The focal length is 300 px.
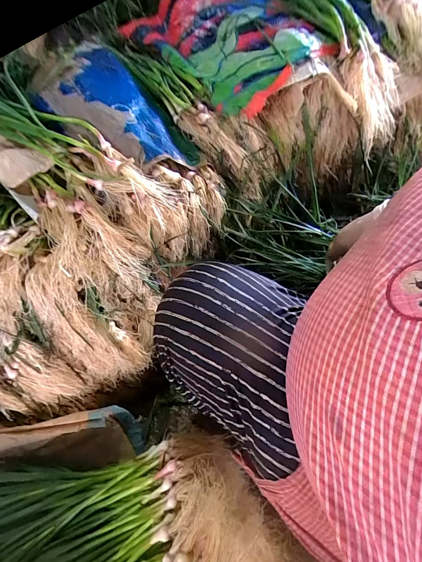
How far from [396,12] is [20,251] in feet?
2.77

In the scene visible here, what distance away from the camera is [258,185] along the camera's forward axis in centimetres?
59.3

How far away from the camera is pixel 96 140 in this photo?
507 millimetres

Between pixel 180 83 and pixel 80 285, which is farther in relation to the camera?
pixel 180 83

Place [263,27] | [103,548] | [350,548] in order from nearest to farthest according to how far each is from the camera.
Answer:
1. [350,548]
2. [103,548]
3. [263,27]

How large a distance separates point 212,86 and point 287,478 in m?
0.60

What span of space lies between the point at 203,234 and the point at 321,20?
0.45 meters

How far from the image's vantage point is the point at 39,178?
0.52 m

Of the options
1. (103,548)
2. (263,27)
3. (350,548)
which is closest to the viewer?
(350,548)

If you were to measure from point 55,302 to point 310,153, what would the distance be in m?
0.56

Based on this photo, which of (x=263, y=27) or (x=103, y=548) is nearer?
(x=103, y=548)

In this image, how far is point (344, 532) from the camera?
0.521 feet

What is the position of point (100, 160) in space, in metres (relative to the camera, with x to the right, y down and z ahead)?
(-0.179, -0.196, 0.489)

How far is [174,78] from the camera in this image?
57.6 centimetres

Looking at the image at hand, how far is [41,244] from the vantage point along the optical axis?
49.3cm

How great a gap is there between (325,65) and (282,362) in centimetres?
54.6

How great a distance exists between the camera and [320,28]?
554mm

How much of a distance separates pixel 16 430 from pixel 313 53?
835mm

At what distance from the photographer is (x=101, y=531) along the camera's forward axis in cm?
47.8

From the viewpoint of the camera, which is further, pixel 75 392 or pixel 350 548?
pixel 75 392

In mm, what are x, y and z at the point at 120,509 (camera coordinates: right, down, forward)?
(-148, 373, 491)

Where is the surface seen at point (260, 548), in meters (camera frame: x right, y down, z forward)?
(0.077, 0.418, 0.471)

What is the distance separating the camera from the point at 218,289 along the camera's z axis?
0.30m
